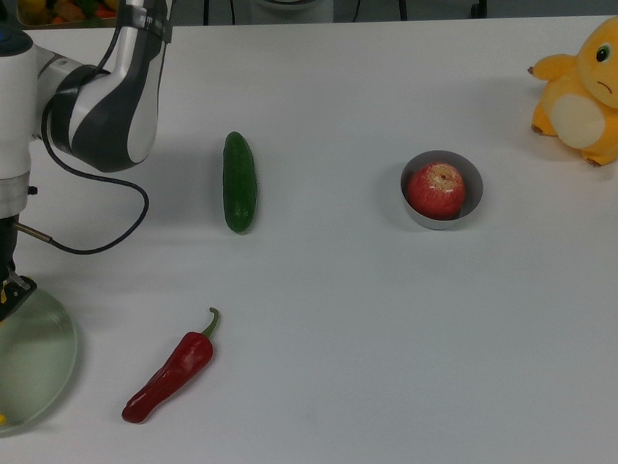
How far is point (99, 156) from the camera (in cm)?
68.3
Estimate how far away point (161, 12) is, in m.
0.68
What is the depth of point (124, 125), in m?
0.68
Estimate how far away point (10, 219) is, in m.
0.70
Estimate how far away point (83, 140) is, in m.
0.68
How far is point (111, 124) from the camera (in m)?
0.67
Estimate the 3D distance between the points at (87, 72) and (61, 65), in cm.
2.7
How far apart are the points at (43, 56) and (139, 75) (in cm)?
9.8
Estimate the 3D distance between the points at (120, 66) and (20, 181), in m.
0.15
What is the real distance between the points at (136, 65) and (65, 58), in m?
0.09
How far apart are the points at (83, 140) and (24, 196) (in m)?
0.09
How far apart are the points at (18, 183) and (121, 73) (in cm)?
15.4
